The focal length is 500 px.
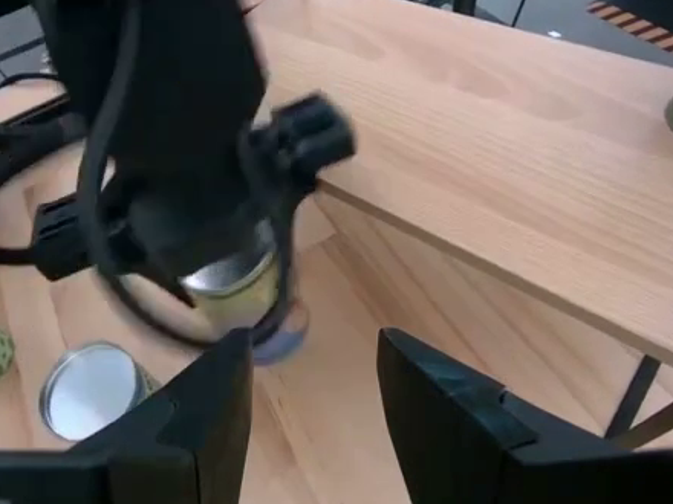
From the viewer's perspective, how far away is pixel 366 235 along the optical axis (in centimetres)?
47.7

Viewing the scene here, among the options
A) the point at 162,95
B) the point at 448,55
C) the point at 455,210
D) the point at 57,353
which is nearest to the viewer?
the point at 162,95

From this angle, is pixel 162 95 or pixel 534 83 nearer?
pixel 162 95

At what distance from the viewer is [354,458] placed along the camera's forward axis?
14.39 inches

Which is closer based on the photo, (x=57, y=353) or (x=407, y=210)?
(x=407, y=210)

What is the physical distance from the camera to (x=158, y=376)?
1.344ft

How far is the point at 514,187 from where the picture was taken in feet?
1.008

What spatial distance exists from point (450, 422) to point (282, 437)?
0.331 metres

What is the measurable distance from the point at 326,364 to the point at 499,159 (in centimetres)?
20.4

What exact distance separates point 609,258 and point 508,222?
2.07 inches

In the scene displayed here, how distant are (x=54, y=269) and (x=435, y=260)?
0.318 m

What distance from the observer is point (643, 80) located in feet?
1.141

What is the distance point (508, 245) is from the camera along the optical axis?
0.285 metres

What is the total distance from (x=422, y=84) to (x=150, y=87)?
0.833 feet

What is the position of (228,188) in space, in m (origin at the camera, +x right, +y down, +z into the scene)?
(-0.044, -0.026, 0.200)

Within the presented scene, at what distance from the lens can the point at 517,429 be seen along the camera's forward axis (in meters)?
0.065

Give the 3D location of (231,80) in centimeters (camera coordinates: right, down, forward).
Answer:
(-3.6, -5.9, 16.9)

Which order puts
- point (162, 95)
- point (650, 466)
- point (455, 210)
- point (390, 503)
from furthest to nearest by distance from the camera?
point (390, 503) → point (455, 210) → point (162, 95) → point (650, 466)

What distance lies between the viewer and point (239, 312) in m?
0.295

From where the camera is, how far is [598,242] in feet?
0.927

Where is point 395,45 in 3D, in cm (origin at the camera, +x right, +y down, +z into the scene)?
(4.4, -16.0, 39.4)

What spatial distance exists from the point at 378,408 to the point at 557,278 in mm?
176
